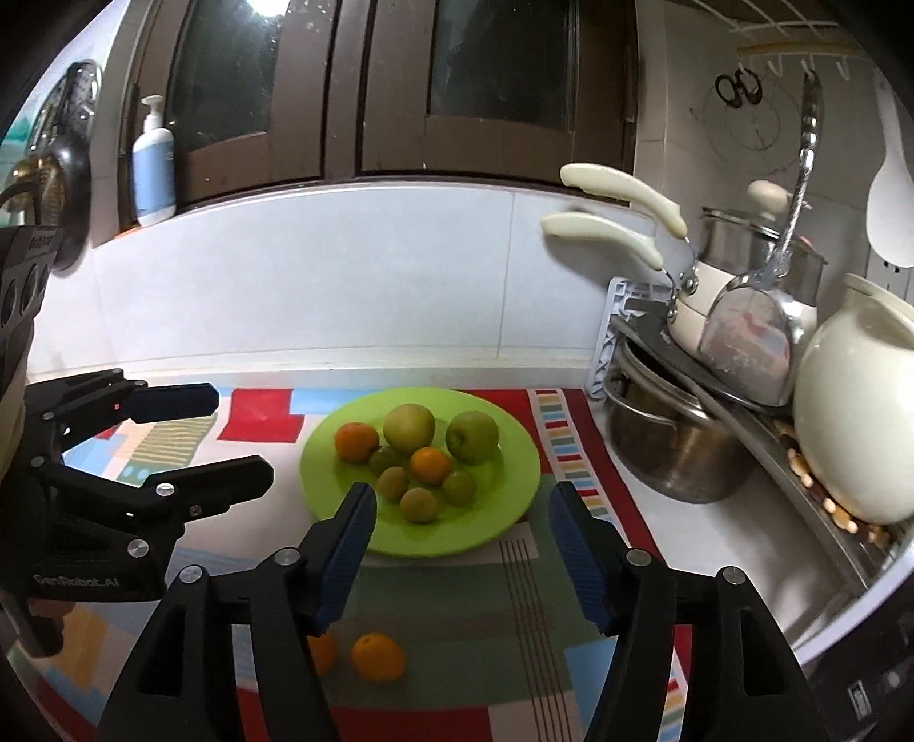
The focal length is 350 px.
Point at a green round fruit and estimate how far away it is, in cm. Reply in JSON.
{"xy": [458, 488], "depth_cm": 27.6}
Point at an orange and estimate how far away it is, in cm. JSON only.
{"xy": [376, 655], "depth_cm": 15.0}
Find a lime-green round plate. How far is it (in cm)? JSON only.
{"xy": [506, 480], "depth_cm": 30.3}
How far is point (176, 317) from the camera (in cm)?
33.8
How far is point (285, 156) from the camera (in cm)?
31.8
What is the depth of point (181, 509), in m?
0.083
